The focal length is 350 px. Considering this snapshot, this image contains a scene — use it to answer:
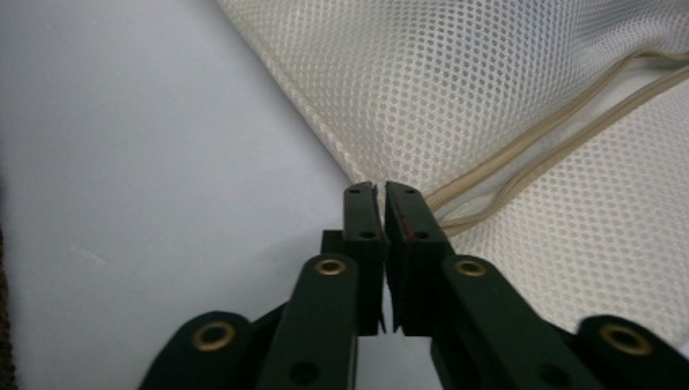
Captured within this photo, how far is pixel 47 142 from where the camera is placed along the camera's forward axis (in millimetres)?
153

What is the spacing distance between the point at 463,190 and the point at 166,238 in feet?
0.384

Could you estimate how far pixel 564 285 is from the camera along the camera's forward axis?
12.2cm

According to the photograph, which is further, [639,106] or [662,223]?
[639,106]

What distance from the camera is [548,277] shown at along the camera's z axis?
124mm

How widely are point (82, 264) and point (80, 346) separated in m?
0.029

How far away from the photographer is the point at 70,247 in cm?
12.7

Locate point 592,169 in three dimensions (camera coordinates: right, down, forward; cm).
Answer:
(11.8, -1.2, 16.7)

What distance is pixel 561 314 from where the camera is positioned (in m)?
0.113

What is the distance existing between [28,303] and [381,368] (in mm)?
117

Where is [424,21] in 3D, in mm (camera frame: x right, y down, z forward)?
(37, -80, 162)

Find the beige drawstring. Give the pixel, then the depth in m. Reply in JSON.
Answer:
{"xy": [514, 151], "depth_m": 0.161}

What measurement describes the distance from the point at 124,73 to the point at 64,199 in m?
0.079

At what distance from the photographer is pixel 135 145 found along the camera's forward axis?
0.157 metres

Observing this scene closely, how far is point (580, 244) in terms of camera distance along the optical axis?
13.7 cm

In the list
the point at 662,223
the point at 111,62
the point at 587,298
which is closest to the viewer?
the point at 587,298

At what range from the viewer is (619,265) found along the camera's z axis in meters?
0.131

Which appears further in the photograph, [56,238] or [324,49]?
[324,49]
